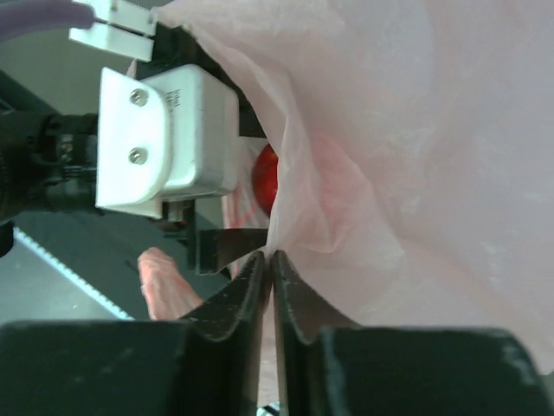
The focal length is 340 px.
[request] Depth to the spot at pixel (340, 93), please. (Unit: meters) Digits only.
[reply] 0.302
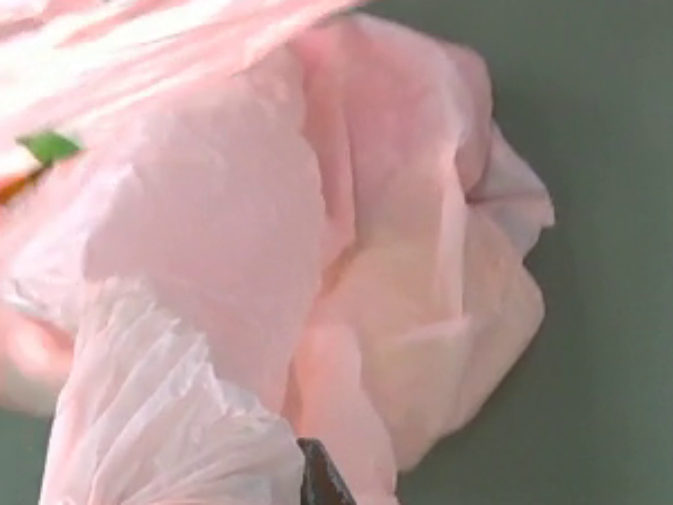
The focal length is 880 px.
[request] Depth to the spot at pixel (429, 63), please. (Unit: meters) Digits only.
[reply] 0.287
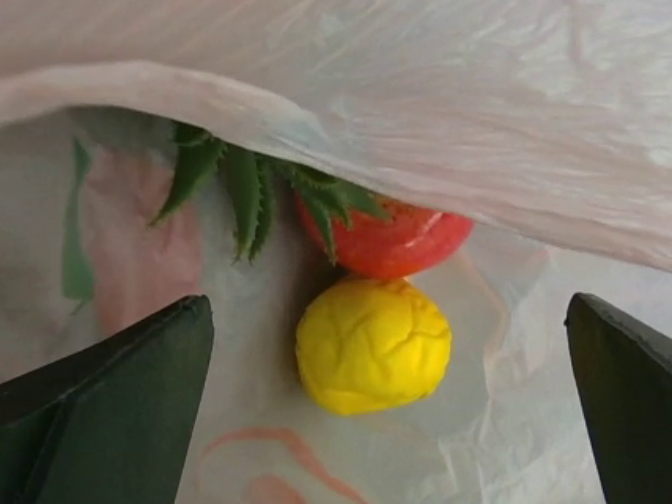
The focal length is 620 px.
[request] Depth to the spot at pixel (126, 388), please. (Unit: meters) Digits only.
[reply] 0.106
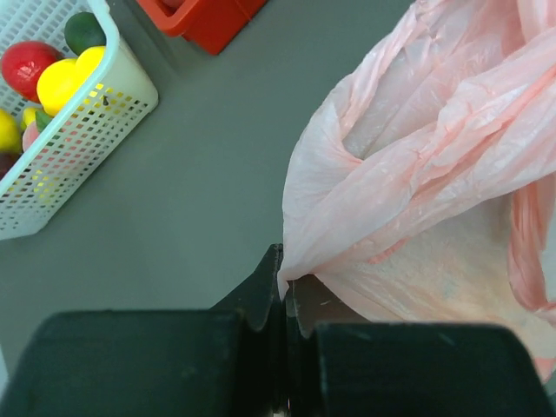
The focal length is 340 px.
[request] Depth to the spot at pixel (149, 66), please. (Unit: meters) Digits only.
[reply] 0.442
